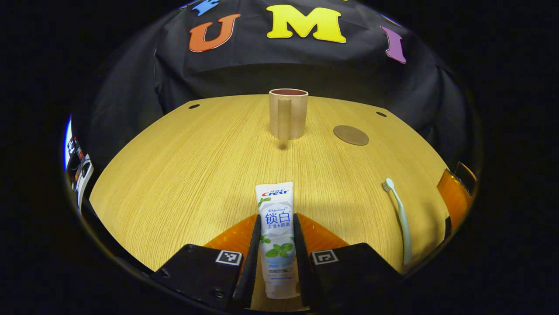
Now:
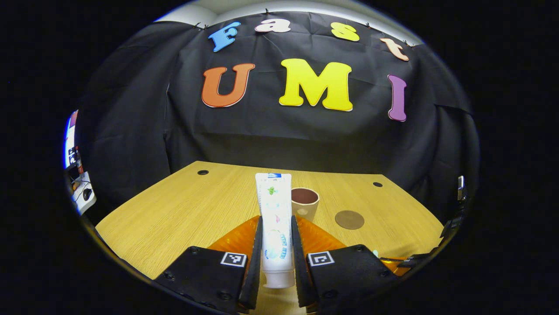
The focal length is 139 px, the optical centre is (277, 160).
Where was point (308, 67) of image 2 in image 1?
[295, 10]
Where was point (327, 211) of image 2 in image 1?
[323, 123]
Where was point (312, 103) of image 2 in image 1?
[302, 35]
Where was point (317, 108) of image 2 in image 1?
[307, 39]
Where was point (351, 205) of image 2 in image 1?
[352, 123]
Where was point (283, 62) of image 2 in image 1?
[268, 8]
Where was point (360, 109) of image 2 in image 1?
[355, 43]
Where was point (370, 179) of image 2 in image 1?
[372, 109]
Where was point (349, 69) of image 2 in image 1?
[338, 14]
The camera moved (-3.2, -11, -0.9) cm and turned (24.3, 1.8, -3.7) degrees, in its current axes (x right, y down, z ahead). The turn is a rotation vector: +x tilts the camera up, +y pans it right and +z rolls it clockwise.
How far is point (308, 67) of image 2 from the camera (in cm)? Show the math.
In image 1: (295, 10)
Lens distortion: too large to triangulate
Depth by eye ≈ 50.7 cm
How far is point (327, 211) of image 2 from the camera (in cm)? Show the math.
In image 1: (323, 123)
Lens distortion: too large to triangulate
Depth by eye ≈ 34.2 cm
